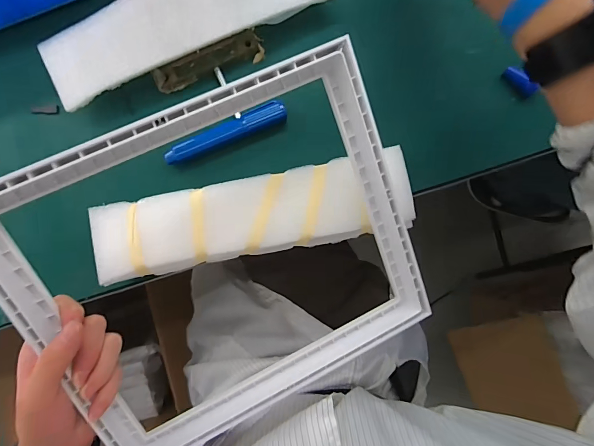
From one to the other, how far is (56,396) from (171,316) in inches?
20.45

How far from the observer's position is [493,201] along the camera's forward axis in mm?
978

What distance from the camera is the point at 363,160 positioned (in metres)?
0.33

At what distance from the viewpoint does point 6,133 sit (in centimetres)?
37.6

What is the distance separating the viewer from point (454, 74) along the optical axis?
17.38 inches

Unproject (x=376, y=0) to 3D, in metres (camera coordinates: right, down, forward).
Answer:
(0.093, -0.263, 0.427)

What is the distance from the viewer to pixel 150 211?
338 millimetres

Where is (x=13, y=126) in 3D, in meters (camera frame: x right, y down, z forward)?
(-0.330, -0.111, 0.378)

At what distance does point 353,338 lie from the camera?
349mm

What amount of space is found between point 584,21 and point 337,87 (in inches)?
6.93

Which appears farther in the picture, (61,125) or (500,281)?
(500,281)

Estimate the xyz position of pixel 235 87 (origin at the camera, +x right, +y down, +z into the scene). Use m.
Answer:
(-0.048, -0.103, 0.264)

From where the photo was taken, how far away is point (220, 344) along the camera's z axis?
495mm

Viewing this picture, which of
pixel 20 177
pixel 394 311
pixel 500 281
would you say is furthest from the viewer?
pixel 500 281

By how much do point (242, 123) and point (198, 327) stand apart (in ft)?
1.09

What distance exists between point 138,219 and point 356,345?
0.831 feet

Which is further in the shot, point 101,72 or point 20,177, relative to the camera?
point 101,72

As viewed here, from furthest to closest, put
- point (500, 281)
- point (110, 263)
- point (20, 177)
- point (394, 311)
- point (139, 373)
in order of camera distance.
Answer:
point (500, 281) → point (139, 373) → point (394, 311) → point (110, 263) → point (20, 177)

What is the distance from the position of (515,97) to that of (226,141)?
0.33m

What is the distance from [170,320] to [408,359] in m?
0.51

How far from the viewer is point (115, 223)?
335 mm

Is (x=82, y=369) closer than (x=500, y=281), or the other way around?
(x=82, y=369)

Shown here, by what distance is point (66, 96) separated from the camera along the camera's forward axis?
1.165 feet
